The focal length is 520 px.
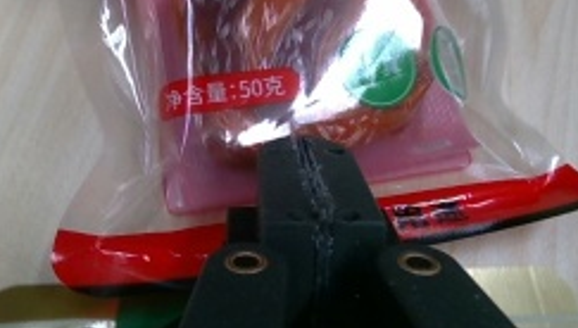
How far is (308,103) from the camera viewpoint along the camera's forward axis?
0.325 feet

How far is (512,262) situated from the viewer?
0.123 metres

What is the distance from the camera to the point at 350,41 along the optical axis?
0.379 ft

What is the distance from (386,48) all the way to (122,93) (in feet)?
0.211

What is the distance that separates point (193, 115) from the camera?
9.8 centimetres

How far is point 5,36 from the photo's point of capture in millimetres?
128

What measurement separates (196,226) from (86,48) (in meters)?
0.063

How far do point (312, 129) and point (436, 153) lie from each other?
0.039 metres

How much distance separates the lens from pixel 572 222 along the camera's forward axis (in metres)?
0.128

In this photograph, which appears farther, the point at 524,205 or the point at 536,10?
the point at 536,10

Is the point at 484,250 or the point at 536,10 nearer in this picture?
the point at 484,250

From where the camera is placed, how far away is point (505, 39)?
146mm

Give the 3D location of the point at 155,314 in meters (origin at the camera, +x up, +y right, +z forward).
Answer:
(-0.027, -0.024, 0.091)

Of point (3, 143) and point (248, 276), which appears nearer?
point (248, 276)

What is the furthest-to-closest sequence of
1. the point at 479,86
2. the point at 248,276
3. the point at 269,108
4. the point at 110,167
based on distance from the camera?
1. the point at 479,86
2. the point at 110,167
3. the point at 269,108
4. the point at 248,276

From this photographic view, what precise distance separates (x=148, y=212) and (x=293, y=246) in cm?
4.1

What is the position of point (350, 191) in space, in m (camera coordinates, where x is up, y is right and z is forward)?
(-0.004, 0.009, 0.081)

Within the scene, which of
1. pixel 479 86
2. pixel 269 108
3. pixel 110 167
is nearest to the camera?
pixel 269 108

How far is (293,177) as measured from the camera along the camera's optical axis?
0.278 feet

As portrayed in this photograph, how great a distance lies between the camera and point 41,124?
0.120 m

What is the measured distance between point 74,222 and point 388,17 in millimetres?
84

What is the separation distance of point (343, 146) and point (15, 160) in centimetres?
7.6

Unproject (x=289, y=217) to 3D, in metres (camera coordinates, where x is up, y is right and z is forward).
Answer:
(-0.008, 0.000, 0.075)
